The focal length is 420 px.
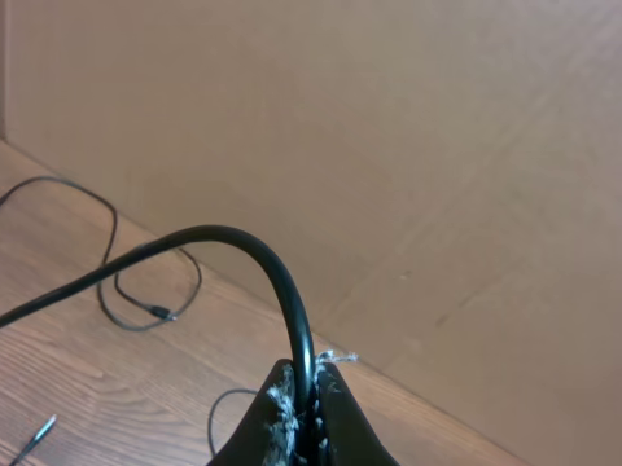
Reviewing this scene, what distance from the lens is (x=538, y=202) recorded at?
0.526m

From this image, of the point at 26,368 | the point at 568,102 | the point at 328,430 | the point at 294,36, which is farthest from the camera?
the point at 26,368

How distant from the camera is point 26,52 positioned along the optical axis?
647 mm

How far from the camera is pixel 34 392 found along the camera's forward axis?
53.4 cm

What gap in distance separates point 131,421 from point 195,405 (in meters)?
0.089

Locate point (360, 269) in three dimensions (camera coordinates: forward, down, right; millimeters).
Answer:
(678, 59, 80)

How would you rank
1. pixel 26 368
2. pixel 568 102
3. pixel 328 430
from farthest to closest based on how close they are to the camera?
pixel 26 368 → pixel 568 102 → pixel 328 430

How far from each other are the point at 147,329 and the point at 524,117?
1.974 feet

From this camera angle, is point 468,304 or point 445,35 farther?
point 468,304

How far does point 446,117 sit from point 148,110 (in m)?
0.431

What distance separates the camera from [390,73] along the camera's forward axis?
0.497m

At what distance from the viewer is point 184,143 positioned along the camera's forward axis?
64.8cm

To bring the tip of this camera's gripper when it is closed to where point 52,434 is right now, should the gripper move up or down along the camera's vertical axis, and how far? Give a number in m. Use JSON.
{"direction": "down", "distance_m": 0.217}

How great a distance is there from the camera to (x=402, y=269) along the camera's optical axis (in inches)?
25.72

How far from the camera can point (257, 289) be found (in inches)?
30.72

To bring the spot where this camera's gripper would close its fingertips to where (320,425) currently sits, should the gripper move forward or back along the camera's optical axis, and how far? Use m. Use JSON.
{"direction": "back", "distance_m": 0.028}

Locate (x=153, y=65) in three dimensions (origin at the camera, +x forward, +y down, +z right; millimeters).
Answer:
(590, -236, -222)

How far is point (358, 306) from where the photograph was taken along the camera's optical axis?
0.725m

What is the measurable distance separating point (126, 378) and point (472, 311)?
527 mm

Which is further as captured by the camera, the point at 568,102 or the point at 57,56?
the point at 57,56

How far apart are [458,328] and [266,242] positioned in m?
0.345

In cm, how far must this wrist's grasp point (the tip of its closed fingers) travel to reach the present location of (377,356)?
72.7

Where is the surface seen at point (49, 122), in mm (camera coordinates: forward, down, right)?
(712, -189, -445)

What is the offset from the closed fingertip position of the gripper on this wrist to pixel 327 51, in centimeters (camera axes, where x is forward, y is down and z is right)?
(41.1, -25.3, 2.0)

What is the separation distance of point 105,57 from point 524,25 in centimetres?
54.8

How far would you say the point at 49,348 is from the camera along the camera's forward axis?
0.576m

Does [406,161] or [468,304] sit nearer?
[406,161]
